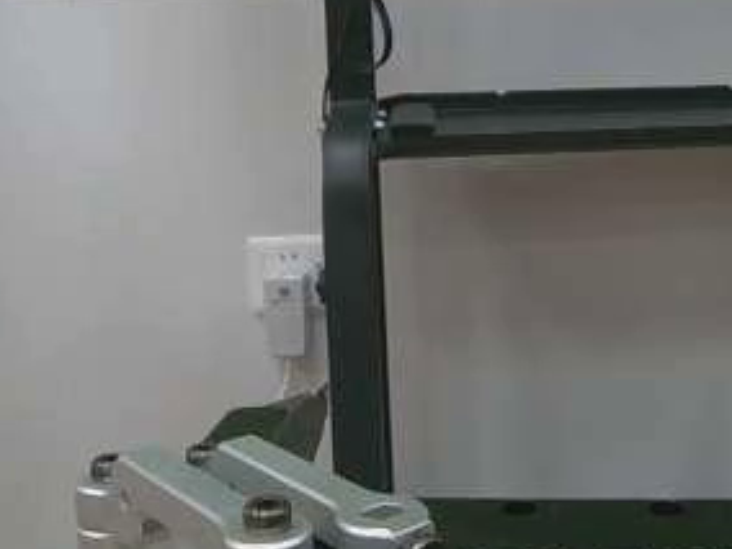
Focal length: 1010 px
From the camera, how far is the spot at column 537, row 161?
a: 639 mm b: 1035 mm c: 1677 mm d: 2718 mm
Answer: b
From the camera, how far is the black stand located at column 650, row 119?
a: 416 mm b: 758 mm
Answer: b
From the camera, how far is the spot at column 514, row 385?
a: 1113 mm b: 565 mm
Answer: a
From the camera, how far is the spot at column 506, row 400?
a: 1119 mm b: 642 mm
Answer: a
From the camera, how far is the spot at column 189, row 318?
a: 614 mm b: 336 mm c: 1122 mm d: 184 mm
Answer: c
